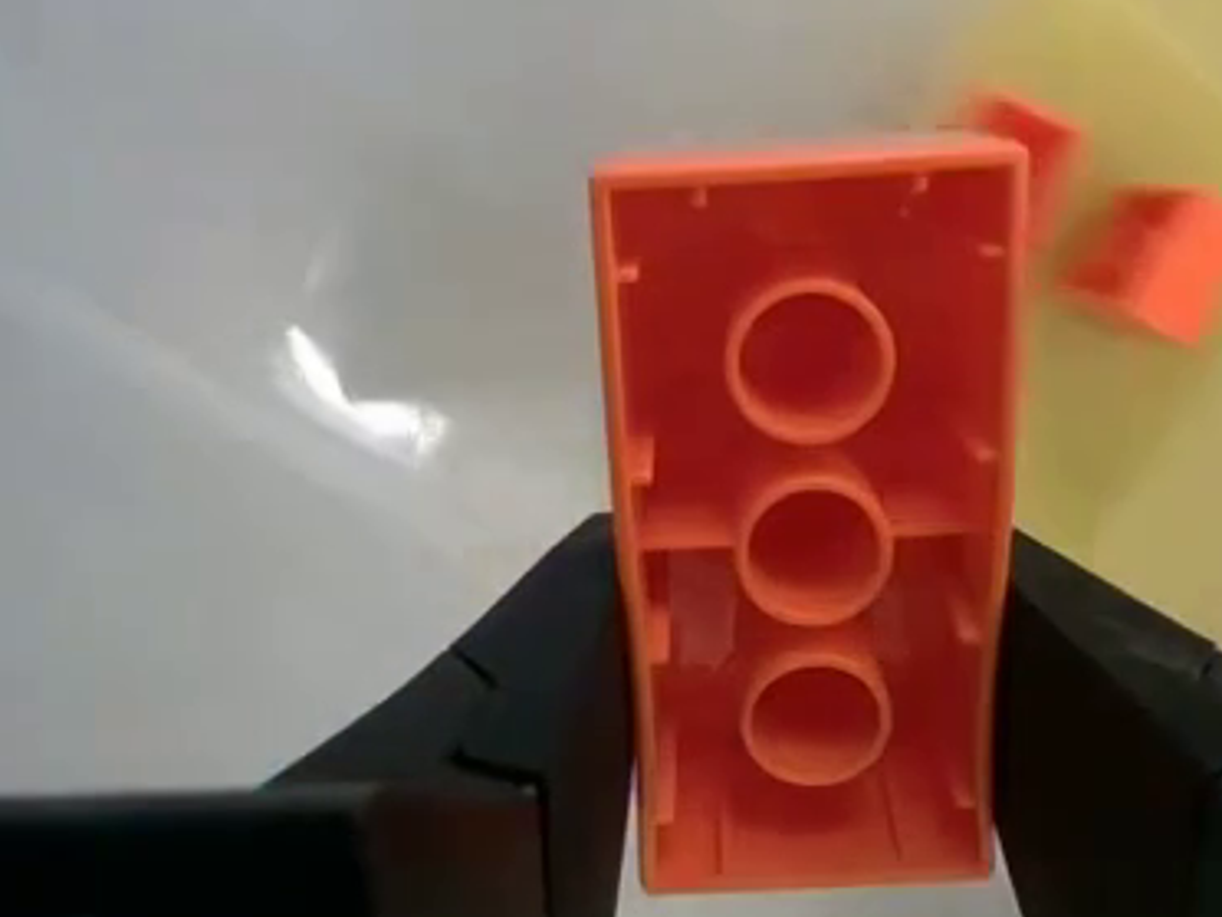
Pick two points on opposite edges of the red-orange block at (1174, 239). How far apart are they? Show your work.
Actual size ≈ 3.2 cm
Edges: (1127, 319), (1203, 192)
Size in the image = √((1203 - 1127)² + (319 - 192)²) = 148 px
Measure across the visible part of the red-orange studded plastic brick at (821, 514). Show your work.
Actual size ≈ 3.0 cm
Edges: (618, 526), (1011, 503)
Size in the image = √((1011 - 618)² + (526 - 503)²) = 394 px
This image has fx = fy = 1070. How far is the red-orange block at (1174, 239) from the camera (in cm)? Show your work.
Depth = focal length × actual size / size in the image = 1070 × 3.2 / 148 = 23.1 cm
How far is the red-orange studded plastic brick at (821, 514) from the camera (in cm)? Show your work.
Depth = focal length × actual size / size in the image = 1070 × 3.0 / 394 = 8.1 cm
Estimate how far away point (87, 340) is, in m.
0.238
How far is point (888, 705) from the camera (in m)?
0.084
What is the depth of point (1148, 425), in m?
0.274
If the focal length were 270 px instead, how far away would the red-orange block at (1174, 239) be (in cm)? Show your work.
Depth = focal length × actual size / size in the image = 270 × 3.2 / 148 = 5.8 cm
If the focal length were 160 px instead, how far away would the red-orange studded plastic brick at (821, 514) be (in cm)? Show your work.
Depth = focal length × actual size / size in the image = 160 × 3.0 / 394 = 1.2 cm
